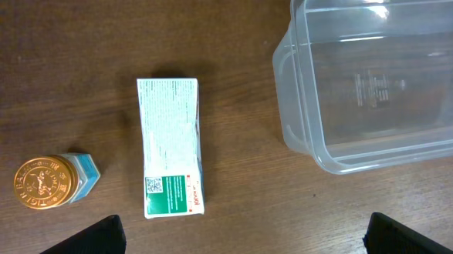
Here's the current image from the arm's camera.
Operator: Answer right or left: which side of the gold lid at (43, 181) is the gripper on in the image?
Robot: right
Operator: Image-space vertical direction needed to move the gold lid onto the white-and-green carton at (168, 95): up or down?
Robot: up
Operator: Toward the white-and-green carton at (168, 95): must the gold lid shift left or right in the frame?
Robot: right
